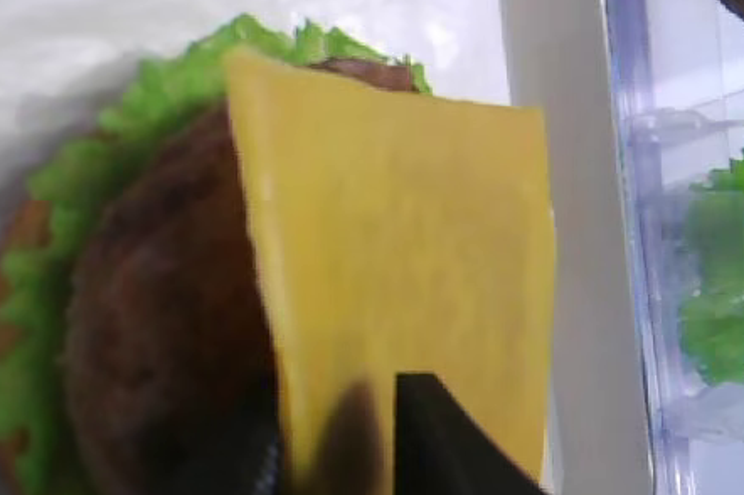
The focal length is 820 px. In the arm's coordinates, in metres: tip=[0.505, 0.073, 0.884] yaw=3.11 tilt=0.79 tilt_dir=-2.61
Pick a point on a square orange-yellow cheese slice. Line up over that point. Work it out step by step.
Square orange-yellow cheese slice: pixel (387, 246)
Spot straight below the gripper: (347, 433)
Error right in the image ~ 0.006 m
Error up in the image ~ 0.027 m
Image right, in the arm's axes = (cos(yaw), sin(yaw)) = (cos(3.11), sin(3.11)) = (-1.000, 0.032)
Image up, in the arm's axes = (-sin(yaw), cos(yaw)) = (-0.032, -1.000)
Move = error right * image right + error up * image up = 0.006 * (-1.000, 0.032) + 0.027 * (-0.032, -1.000) = (-0.007, -0.027) m
Target = tip + move = (0.505, 0.073) + (-0.007, -0.027) = (0.498, 0.046) m
Distance to move = sqrt((-0.007)**2 + (-0.027)**2) = 0.028 m
Lined up to begin with (within 0.02 m)? 0.028 >= 0.02, so no
